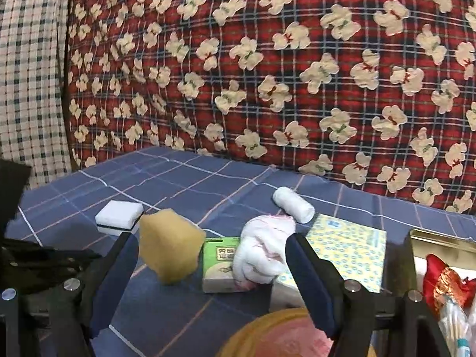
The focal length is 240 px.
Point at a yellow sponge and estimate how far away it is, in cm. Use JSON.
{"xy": [169, 242], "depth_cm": 22.0}
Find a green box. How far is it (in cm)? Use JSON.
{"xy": [219, 251], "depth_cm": 24.9}
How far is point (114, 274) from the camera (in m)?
0.08
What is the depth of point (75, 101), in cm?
84.9
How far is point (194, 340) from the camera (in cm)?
17.0
